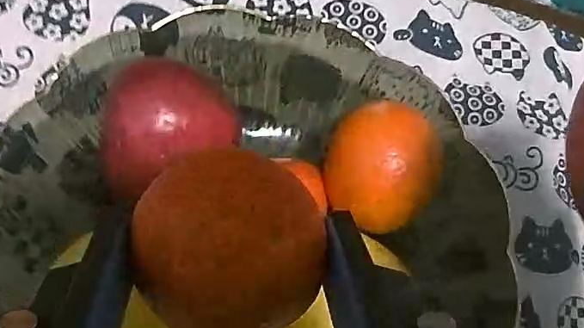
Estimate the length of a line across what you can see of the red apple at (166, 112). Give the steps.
Physical size ≈ 5.7 cm
Edge pixels: (98, 151), (216, 85)
Apparent size = √((216 − 98)² + (151 − 85)²) = 135 px
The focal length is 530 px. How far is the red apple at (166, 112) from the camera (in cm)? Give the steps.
Distance = focal length × physical size / apparent size = 530 × 5.7 / 135 = 22.4 cm
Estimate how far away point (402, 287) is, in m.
0.083
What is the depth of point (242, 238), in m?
0.098
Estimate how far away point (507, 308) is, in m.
0.198
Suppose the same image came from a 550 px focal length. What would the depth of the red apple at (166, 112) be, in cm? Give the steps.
Distance = focal length × physical size / apparent size = 550 × 5.7 / 135 = 23.2 cm
